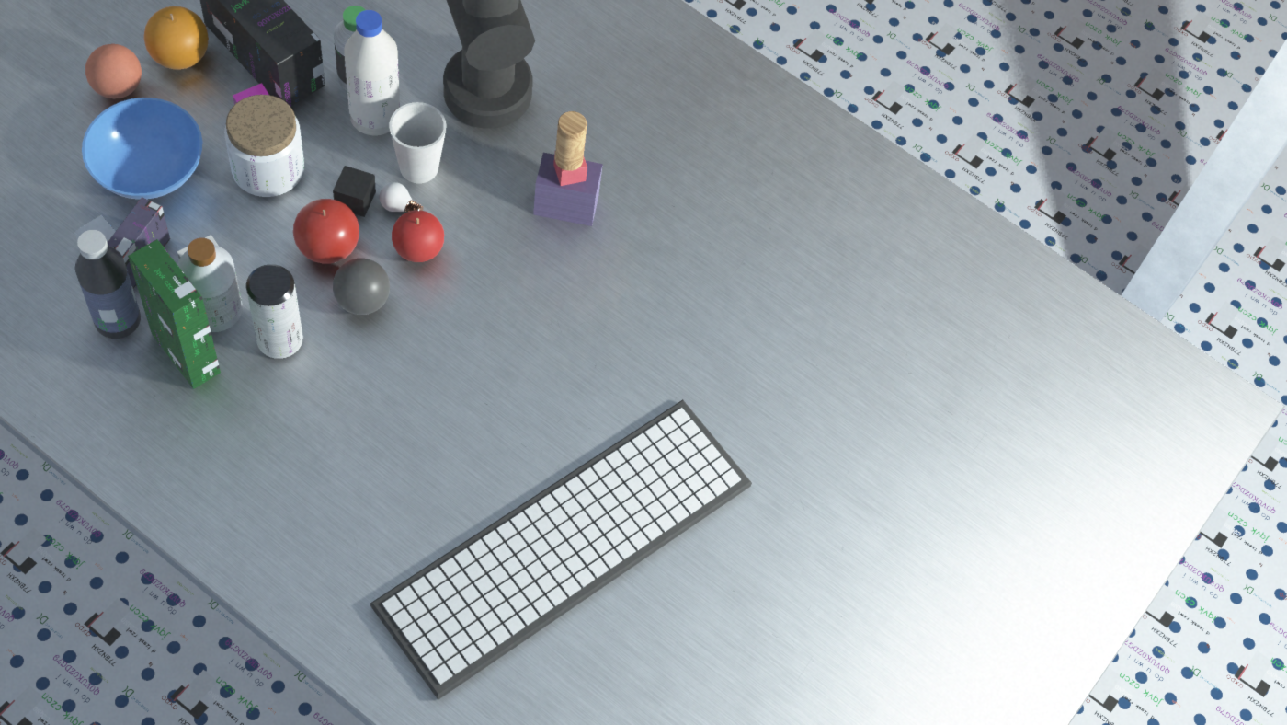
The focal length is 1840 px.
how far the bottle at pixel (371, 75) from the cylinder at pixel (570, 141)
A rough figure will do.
roughly 0.3 metres

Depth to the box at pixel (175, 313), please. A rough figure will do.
roughly 2.0 metres

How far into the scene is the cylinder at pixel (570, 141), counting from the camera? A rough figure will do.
roughly 2.1 metres

